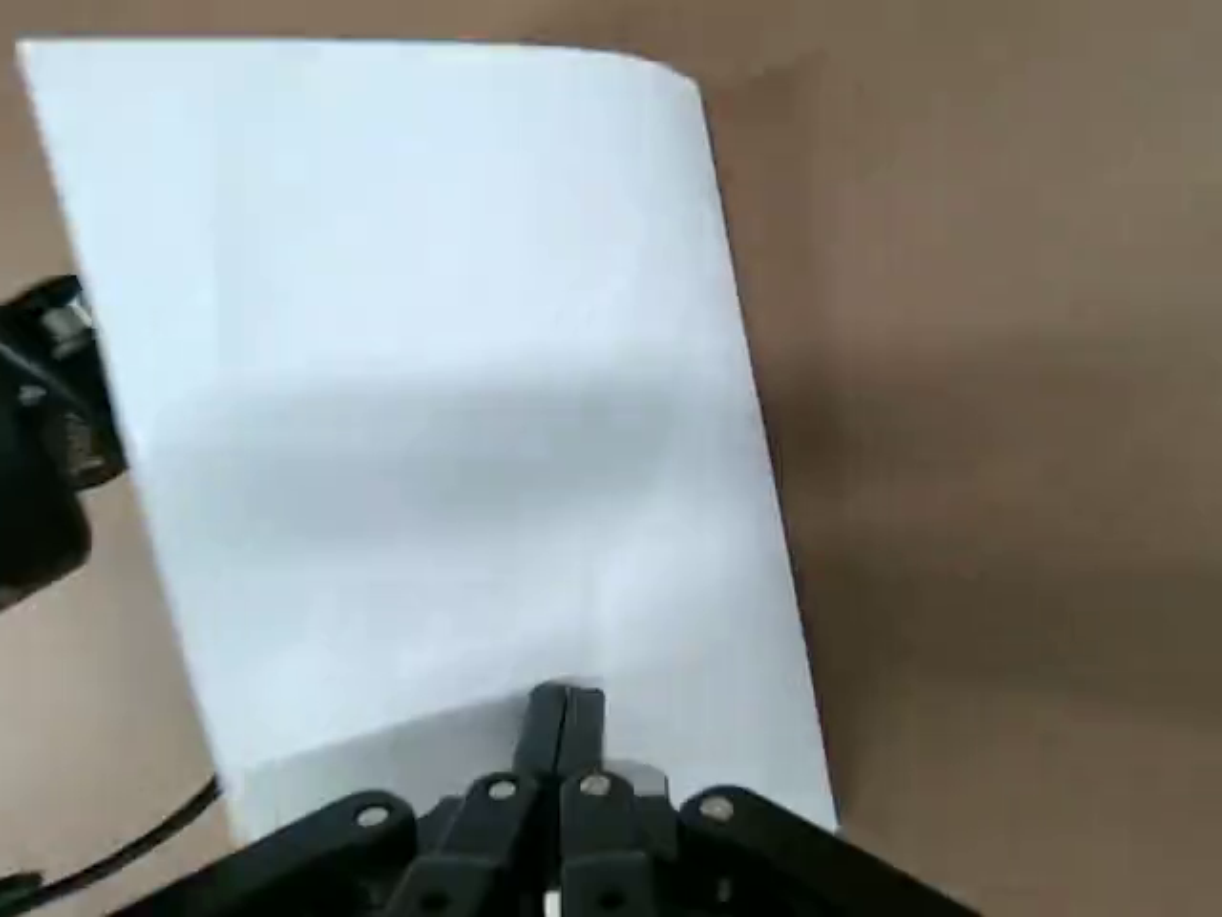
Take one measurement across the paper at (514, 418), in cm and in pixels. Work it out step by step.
Physical size ≈ 13.7 cm
Endpoints: (137, 491), (750, 373)
Size in pixels = √((750 - 137)² + (491 - 373)²) = 624 px
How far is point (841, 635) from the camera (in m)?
0.203
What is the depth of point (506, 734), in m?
0.153
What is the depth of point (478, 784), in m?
0.108
